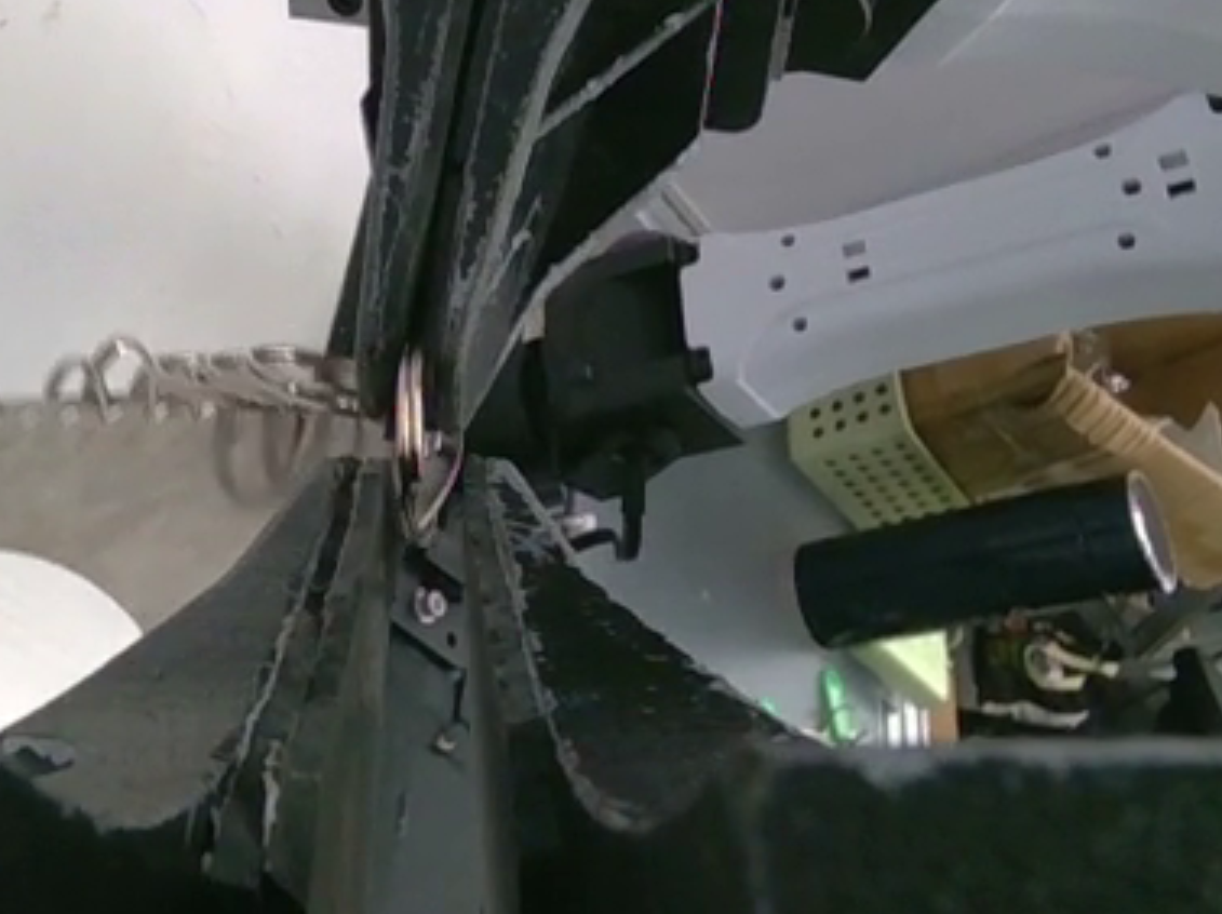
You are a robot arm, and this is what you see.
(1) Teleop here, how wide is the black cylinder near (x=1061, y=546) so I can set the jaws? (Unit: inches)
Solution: 2.6 in.
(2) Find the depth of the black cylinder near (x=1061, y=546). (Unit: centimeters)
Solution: 81.6 cm.
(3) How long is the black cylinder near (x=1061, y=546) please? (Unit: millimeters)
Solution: 211 mm.
